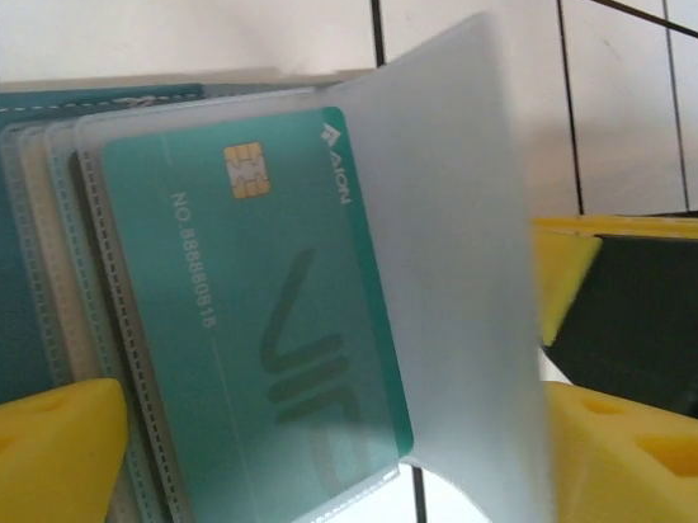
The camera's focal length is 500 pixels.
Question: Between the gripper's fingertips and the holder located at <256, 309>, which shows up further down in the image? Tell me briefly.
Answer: In the image, the gripper's fingertips appear further down.

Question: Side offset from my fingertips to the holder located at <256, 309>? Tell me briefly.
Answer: Around 1.5 cm to the left.

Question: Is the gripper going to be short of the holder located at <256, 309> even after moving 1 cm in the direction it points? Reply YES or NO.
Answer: YES

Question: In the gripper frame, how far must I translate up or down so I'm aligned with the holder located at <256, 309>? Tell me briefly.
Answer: Offset is 0.7 cm up.

